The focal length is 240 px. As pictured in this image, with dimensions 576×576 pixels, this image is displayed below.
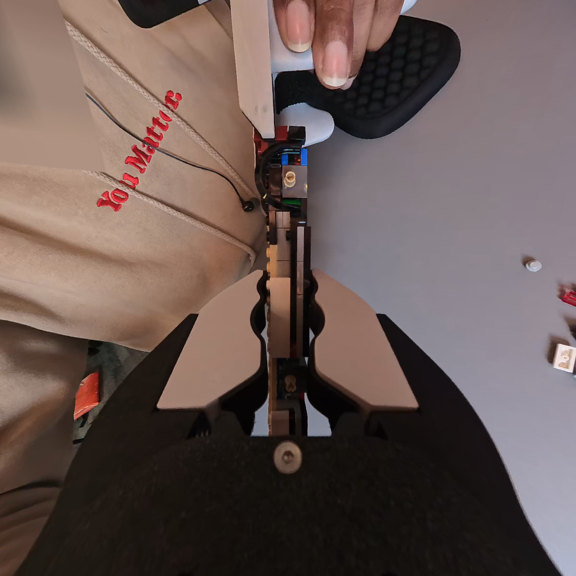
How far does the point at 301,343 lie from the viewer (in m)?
0.119

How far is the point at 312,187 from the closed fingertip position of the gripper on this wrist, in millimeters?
208

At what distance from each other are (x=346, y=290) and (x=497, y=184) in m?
0.196

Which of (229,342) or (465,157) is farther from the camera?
(465,157)

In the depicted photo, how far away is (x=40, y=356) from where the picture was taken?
21.2 cm

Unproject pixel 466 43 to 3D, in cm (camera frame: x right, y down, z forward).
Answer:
(18.2, -24.9, 24.6)

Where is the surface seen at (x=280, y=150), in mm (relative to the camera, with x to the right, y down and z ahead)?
(-3, -64, 113)

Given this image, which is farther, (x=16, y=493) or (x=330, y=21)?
(x=16, y=493)

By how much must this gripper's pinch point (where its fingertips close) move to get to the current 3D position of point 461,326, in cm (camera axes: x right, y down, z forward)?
(13.8, 3.9, 4.7)

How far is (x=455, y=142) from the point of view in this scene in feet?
0.750

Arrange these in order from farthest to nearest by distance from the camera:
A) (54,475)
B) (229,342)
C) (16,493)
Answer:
(54,475) > (16,493) > (229,342)

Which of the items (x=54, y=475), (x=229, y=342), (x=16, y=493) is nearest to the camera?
(x=229, y=342)

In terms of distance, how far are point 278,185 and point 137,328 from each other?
9.32 inches

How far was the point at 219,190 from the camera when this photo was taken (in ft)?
0.849

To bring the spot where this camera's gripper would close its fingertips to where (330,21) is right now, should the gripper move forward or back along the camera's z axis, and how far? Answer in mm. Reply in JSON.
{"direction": "back", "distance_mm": 45}

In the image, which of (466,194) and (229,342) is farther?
(466,194)

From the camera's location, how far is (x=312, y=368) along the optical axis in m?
0.073

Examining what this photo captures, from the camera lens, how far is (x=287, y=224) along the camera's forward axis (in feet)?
0.377

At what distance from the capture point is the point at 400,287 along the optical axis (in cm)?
22.3

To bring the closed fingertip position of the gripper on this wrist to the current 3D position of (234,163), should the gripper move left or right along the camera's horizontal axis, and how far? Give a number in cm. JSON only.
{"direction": "left", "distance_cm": 5.7}

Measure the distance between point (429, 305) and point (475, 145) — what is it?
0.152m

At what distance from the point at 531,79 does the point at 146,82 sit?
1.075 ft

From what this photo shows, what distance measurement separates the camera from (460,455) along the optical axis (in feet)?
0.175

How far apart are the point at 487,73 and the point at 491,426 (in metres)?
0.308

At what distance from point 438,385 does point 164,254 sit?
25.1 cm

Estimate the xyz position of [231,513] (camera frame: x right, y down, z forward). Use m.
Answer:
(-0.010, 0.039, 0.042)

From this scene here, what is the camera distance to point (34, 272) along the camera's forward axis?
0.629 ft
